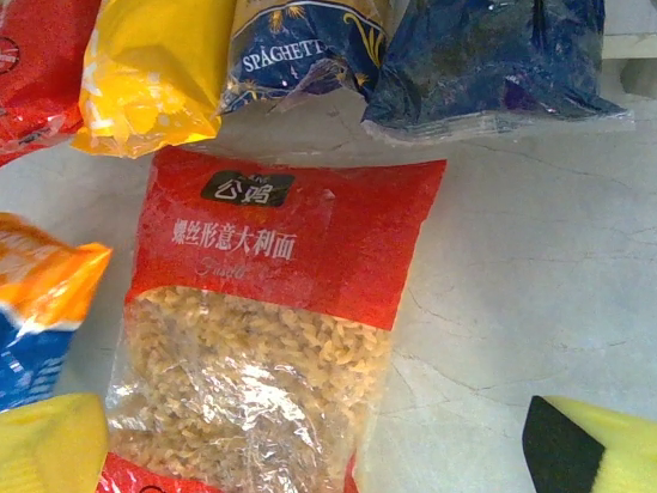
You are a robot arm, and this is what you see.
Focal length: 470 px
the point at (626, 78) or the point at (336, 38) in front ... point at (336, 38)
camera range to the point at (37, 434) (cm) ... 7.1
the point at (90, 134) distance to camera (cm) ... 22.8
